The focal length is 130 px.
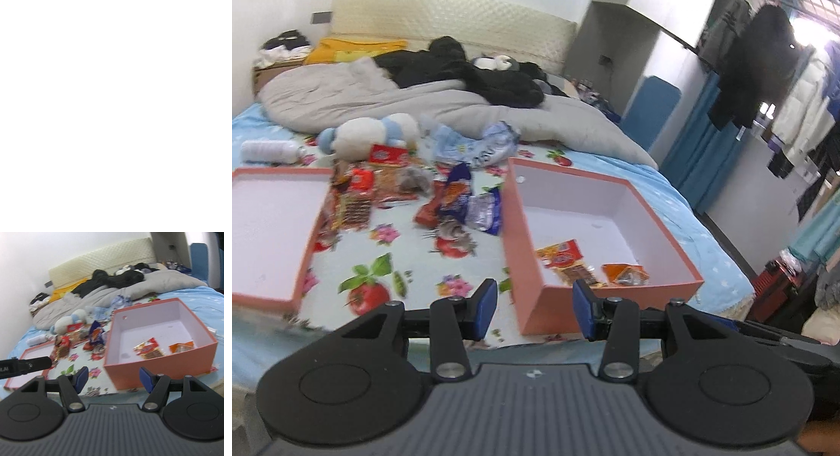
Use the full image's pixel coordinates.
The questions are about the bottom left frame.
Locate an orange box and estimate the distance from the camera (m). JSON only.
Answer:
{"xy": [177, 365], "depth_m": 0.287}

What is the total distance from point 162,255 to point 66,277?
5.570 feet

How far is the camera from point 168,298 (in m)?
0.748

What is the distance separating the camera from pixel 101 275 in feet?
3.763

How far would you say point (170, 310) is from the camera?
0.533m

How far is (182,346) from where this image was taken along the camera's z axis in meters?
0.361

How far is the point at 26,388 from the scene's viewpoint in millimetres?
67

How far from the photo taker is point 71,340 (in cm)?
68.7

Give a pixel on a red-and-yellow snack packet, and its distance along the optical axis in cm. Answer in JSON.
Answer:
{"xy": [148, 348], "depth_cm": 47.7}

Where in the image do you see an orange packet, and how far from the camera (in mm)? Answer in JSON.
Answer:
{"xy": [182, 347], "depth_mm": 361}

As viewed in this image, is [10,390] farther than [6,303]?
No

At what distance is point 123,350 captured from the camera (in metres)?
0.516

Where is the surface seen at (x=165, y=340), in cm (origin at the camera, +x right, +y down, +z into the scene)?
(21.8, -1.5, 48.5)

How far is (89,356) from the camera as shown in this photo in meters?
0.564

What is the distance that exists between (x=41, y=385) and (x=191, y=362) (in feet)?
1.068

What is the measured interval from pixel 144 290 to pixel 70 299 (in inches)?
28.32

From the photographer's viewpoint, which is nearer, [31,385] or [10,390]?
[31,385]

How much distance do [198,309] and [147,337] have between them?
0.350 metres

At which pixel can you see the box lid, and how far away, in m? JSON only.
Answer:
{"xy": [26, 353], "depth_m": 0.762}

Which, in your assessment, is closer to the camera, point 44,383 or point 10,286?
point 44,383

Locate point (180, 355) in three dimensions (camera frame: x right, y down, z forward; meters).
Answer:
(0.160, 0.028, 0.265)
